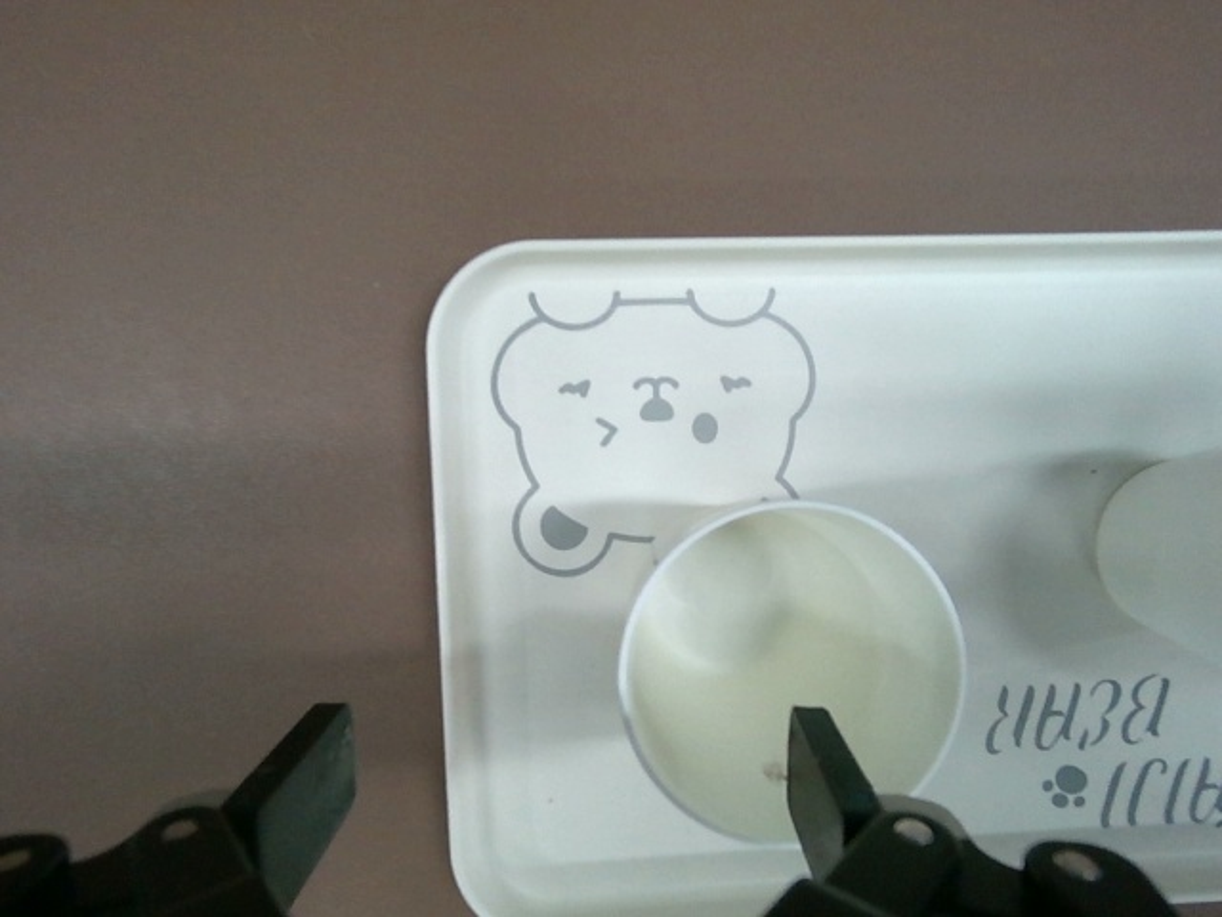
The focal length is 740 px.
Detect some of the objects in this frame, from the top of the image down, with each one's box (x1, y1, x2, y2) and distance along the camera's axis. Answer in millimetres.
1. white tray: [428, 233, 1222, 917], 243 mm
2. white cup: [1096, 451, 1222, 665], 222 mm
3. white cup: [619, 501, 966, 841], 241 mm

